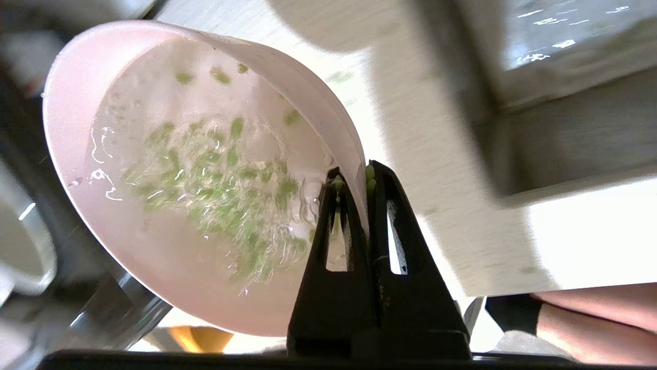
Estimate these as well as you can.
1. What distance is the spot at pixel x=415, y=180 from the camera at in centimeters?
31.7
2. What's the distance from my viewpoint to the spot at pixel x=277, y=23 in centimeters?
29.6
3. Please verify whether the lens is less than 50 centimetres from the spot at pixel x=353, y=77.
yes
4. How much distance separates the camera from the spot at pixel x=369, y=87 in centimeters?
29.2
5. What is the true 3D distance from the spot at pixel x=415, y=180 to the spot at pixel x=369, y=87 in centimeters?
9.8
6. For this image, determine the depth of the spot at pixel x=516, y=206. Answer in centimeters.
29.3
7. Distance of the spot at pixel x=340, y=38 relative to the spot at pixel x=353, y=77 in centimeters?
3.4
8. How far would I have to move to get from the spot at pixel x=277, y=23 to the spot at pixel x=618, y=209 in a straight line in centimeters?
32.9
